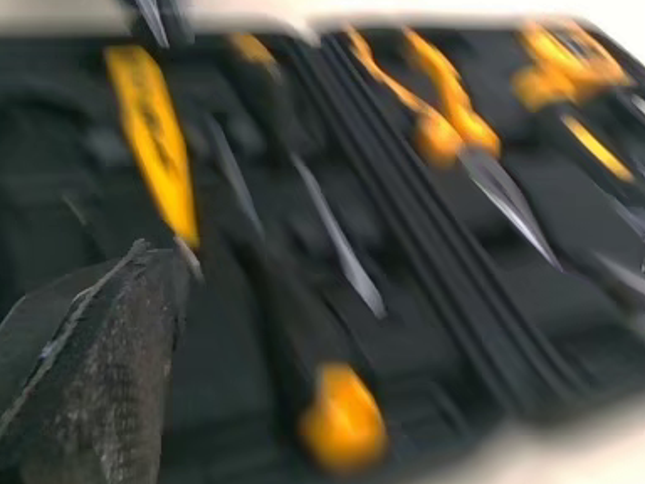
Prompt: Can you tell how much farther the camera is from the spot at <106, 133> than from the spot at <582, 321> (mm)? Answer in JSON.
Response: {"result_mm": 39}

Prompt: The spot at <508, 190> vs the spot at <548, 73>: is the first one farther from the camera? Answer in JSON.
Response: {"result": false}

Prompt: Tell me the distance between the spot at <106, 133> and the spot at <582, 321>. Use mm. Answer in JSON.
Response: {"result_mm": 189}

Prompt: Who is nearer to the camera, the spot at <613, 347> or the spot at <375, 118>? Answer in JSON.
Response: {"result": "spot at <613, 347>"}

